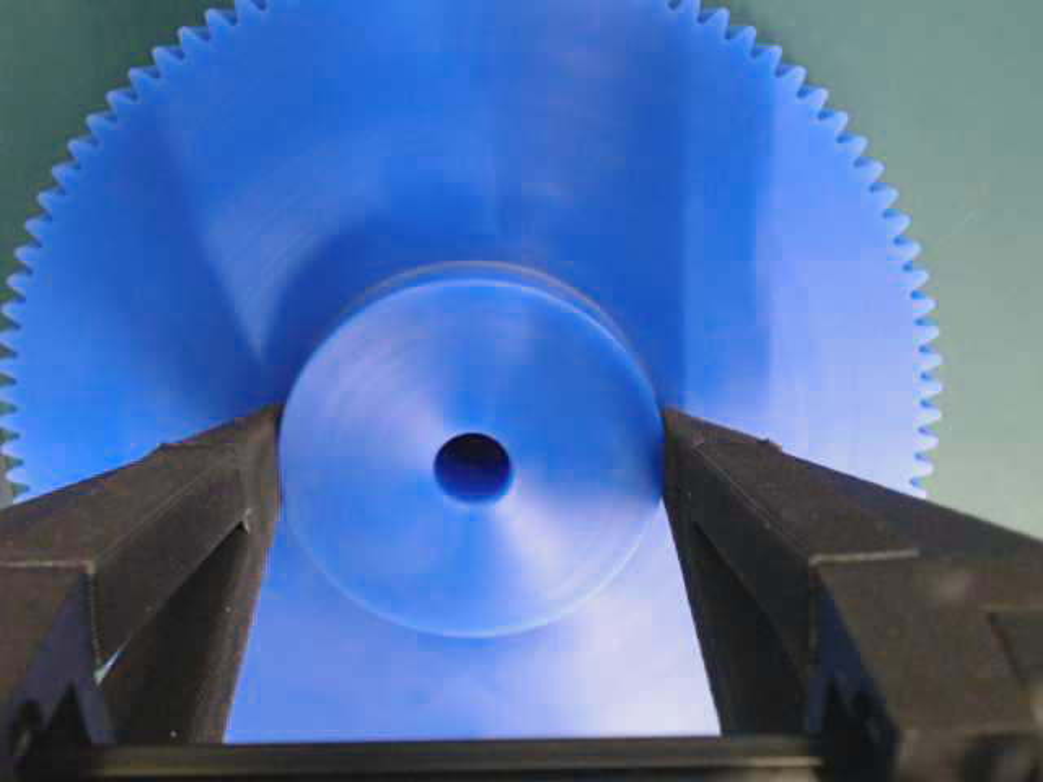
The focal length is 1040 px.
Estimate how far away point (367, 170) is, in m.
0.165
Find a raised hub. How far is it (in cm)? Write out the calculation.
Pixel: (473, 465)
Endpoints: (470, 264), (470, 634)
Span in pixels = 634 - 264 = 370 px
Actual span ≈ 6.2 cm
Depth = focal length · actual span / span in pixels = 1040 · 6.2 / 370 = 17.4 cm
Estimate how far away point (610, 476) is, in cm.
16.6
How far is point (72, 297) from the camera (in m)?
0.170
